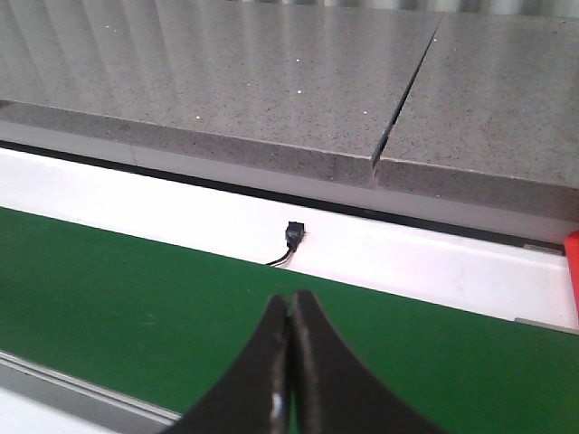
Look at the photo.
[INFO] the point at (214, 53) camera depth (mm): 791
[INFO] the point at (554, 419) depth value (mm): 286
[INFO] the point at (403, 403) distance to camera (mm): 66
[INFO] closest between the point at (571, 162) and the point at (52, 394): point at (52, 394)
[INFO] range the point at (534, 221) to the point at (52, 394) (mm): 490
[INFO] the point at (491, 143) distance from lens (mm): 507
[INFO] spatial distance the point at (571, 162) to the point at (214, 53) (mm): 578
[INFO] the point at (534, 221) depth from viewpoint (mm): 482
